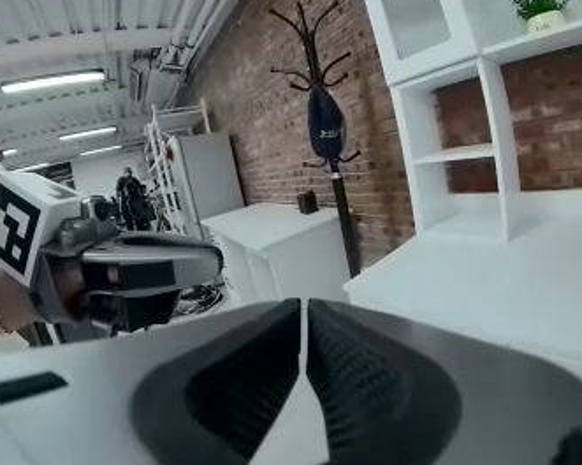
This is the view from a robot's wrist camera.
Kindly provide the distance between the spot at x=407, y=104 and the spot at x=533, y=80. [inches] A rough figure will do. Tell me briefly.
Somewhere around 18 inches.
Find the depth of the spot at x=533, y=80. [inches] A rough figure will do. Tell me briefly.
About 22 inches from the camera.
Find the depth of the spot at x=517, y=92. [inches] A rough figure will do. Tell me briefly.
It's roughly 25 inches from the lens.
